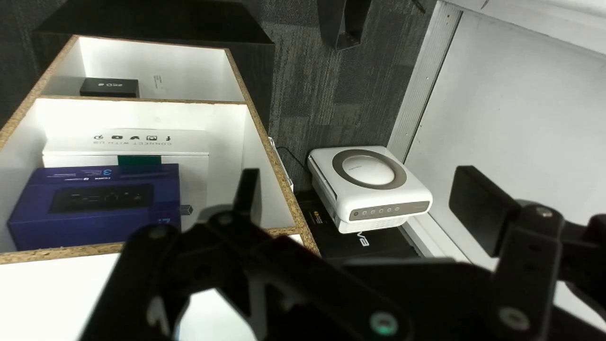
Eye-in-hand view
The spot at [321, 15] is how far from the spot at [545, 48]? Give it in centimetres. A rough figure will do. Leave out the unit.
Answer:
62
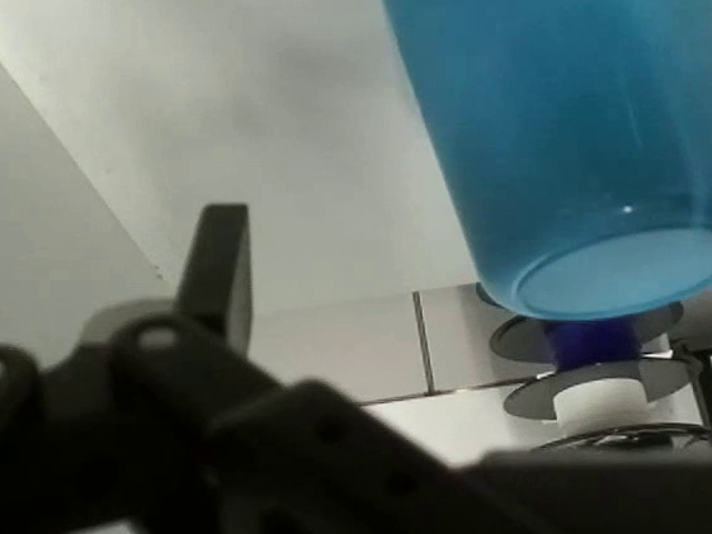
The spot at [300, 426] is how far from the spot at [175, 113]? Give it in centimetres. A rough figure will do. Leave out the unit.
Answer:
18
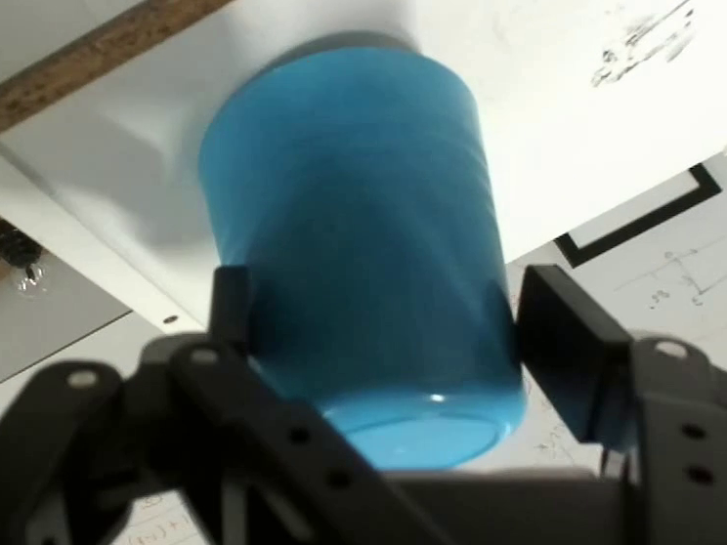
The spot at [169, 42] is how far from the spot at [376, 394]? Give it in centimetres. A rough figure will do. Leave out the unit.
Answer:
10
